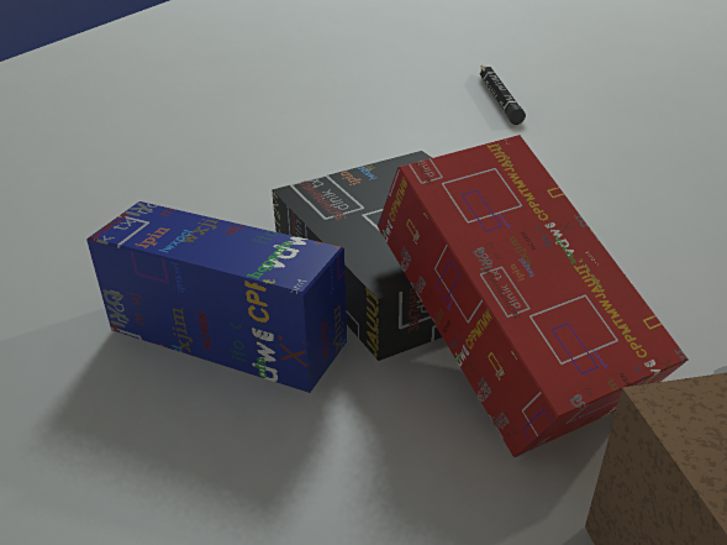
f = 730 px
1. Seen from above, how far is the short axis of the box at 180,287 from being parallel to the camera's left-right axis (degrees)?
66
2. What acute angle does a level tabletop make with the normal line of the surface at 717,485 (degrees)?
90
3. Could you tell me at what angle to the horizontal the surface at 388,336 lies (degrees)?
90
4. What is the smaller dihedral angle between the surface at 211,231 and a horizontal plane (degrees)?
0
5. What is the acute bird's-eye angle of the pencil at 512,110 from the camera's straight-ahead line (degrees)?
5
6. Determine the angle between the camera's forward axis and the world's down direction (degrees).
56
